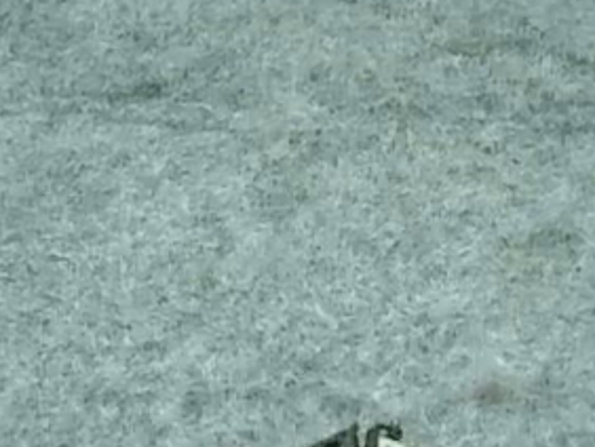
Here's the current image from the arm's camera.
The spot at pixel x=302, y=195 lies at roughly 8 inches from the camera.
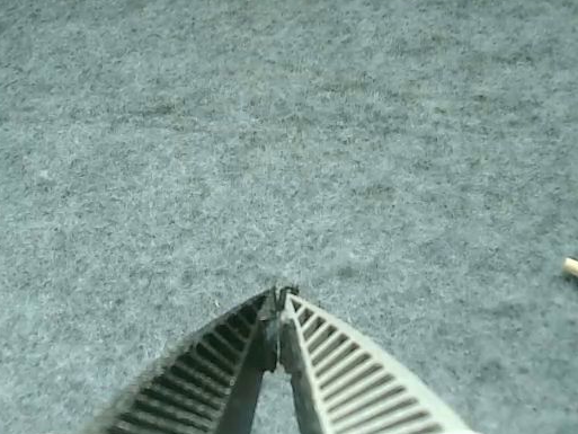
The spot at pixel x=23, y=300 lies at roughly 8 inches from the camera.
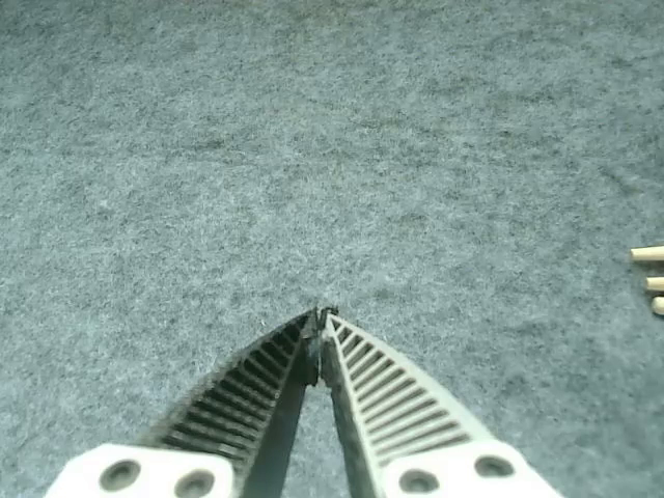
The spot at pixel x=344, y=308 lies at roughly 7 inches from the camera.
